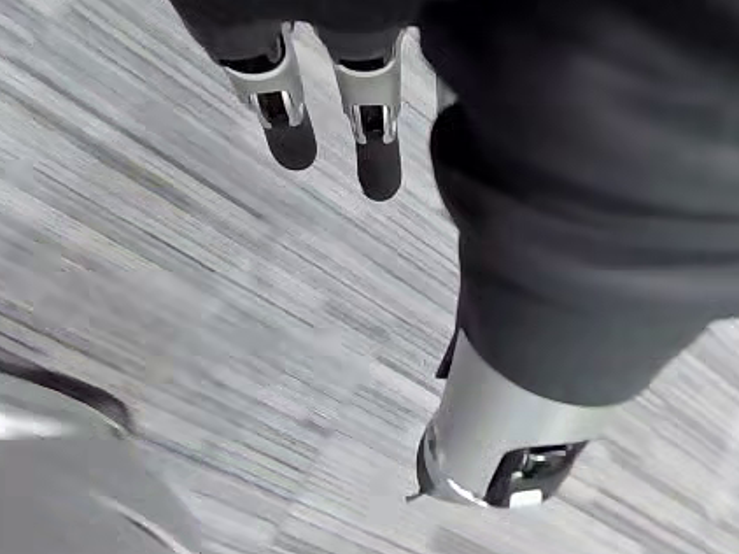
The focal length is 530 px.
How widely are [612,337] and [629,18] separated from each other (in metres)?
0.042

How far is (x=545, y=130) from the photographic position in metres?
0.057

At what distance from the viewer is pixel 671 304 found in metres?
0.068

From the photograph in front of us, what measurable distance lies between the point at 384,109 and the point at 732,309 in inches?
4.77

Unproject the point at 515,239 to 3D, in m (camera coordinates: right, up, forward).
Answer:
(0.019, 0.005, 0.067)

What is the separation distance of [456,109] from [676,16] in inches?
1.21

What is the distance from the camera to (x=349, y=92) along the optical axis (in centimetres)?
15.6

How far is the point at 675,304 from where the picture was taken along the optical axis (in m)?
0.068

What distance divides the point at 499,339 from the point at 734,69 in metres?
0.047

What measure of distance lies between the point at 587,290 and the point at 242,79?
0.119 metres

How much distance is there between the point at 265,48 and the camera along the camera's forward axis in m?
0.132

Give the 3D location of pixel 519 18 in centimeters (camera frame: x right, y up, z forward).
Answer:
(1.6, 2.7, 5.4)

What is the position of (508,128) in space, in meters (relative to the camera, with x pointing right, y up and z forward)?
(0.016, 0.017, 0.060)

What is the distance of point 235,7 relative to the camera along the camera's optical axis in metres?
0.094

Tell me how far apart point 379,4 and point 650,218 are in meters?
0.053

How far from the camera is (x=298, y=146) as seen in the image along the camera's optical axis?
0.682 ft

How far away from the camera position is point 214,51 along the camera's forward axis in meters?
0.129

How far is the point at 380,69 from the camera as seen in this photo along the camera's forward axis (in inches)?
5.68
